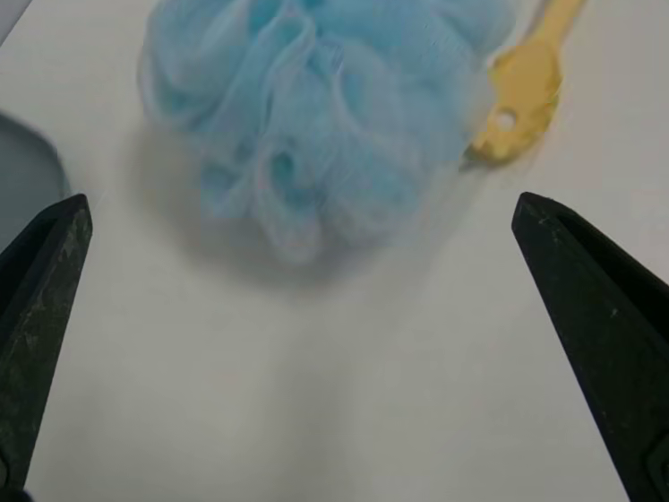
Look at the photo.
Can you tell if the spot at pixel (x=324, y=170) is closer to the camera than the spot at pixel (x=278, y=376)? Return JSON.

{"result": true}

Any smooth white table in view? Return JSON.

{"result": true}

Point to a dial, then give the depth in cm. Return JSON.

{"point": null, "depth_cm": null}

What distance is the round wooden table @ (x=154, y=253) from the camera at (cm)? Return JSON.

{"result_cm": null}

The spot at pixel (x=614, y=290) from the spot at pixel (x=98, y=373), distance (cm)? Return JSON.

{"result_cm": 24.8}

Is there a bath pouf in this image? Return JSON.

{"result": true}

